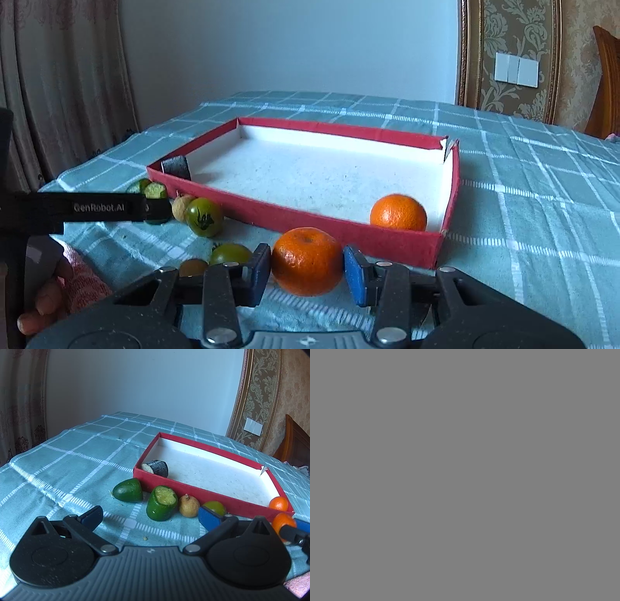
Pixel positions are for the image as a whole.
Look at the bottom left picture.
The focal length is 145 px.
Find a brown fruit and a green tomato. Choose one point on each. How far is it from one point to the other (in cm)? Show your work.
Brown fruit: pixel (189, 506), depth ≈ 16.9 cm
Green tomato: pixel (215, 506), depth ≈ 16.0 cm
Offset across the image ≈ 3.2 cm
Depth offset = 16.9 - 16.0 = 0.9 cm
Distance = sqrt(offset across the image^2 + depth offset^2) = sqrt(3.2^2 + 0.9^2) = 3.3 cm
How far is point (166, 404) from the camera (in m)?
0.789
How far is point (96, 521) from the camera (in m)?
0.118
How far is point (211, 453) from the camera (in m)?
0.338
